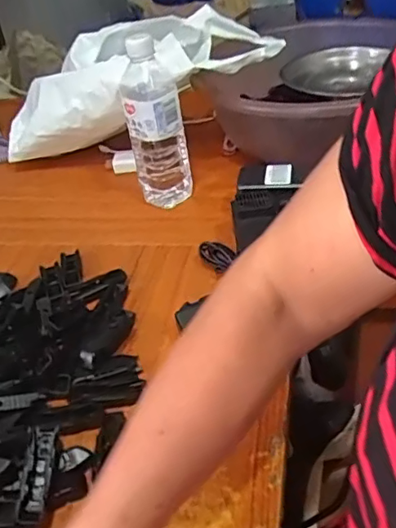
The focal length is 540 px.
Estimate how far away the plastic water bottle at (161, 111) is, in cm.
67.9
